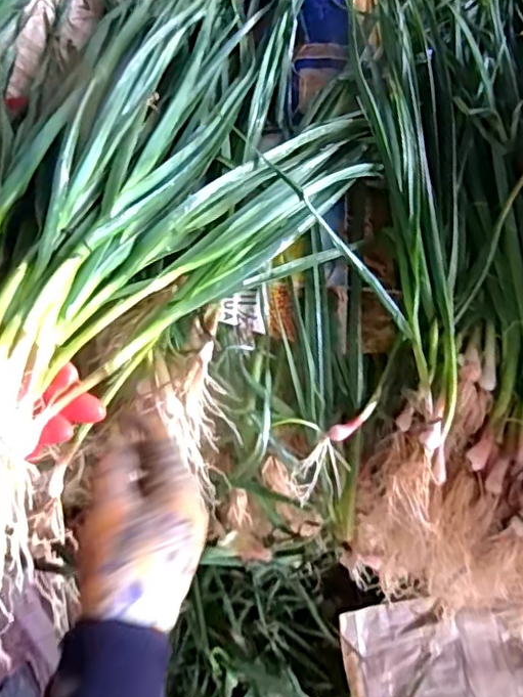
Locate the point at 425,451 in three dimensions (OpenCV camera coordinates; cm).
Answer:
(14.1, 8.2, 52.7)

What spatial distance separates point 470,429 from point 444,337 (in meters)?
0.085

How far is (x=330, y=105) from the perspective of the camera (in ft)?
1.785

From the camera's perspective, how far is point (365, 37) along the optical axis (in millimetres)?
582

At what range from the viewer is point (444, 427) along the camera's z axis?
51.4 centimetres

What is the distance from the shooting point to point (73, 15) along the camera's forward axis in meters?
0.684

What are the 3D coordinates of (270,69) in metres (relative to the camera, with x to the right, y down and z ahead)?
(0.010, -0.288, 0.563)

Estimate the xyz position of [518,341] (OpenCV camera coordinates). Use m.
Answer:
(0.226, -0.009, 0.520)

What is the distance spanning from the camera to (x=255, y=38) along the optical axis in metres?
0.582

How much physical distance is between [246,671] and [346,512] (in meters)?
0.527

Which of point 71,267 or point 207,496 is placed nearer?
point 71,267

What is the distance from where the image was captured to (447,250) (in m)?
0.528

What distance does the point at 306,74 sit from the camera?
1.882 feet

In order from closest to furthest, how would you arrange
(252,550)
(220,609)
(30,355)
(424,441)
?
(30,355) < (424,441) < (252,550) < (220,609)

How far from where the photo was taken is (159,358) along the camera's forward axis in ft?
1.723

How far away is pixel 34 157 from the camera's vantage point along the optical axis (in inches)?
18.15

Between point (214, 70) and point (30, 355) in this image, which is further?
point (214, 70)

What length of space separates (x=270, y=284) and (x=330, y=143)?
0.464ft

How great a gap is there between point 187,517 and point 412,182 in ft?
1.059

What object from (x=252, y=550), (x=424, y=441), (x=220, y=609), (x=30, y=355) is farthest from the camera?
(x=220, y=609)

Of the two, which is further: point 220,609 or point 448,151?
point 220,609

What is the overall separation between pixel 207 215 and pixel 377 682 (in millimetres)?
779

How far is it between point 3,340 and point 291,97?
1.199 ft
